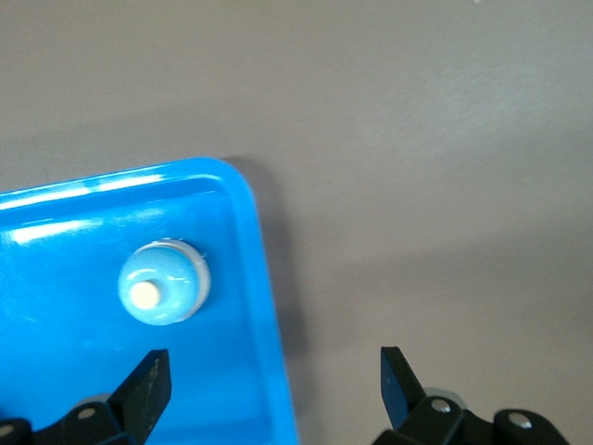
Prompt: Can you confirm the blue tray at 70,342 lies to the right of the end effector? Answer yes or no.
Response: No.

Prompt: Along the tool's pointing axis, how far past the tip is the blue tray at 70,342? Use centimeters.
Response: Roughly 13.3 centimeters.

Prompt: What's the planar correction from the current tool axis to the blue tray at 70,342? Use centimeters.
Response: Left: 18.1 centimeters, down: 5.6 centimeters.

